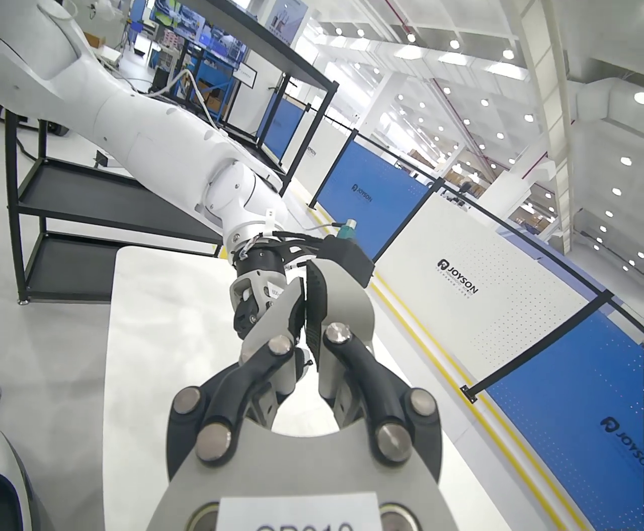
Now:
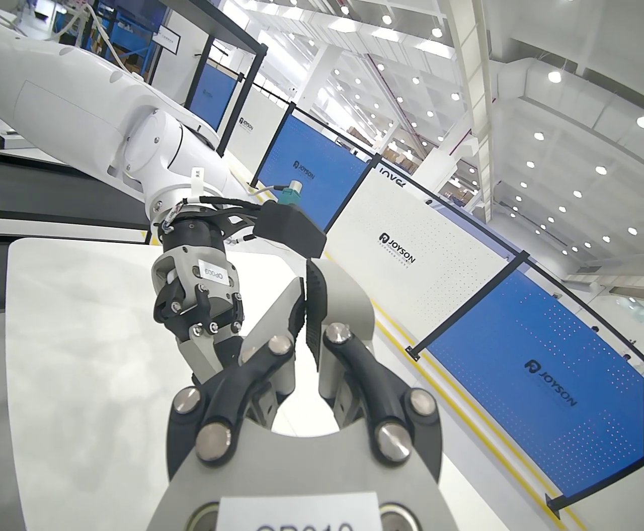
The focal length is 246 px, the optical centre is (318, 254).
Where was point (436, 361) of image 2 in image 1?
[495, 405]
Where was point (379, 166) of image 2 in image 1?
[441, 190]
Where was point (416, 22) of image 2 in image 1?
[486, 45]
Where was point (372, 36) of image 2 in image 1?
[439, 61]
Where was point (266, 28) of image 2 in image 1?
[333, 60]
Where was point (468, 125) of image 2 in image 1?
[543, 147]
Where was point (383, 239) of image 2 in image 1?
[442, 266]
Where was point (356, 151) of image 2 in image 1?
[416, 174]
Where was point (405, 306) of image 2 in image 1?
[464, 341]
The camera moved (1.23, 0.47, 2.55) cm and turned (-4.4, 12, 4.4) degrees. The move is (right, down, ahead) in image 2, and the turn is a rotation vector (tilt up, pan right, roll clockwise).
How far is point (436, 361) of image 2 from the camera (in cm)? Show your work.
Same point in image 1: (495, 405)
Lens distortion: too large to triangulate
Estimated depth ≈ 173.0 cm
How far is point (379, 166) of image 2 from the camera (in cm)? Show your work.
Same point in image 1: (441, 190)
Lens distortion: small
Corrected for the turn = (441, 190) rotated by (4.4, -12, -4.4) degrees = (378, 168)
Shift in y = 168 - 166 = 2 px, too small to triangulate
Estimated depth ≈ 178.4 cm
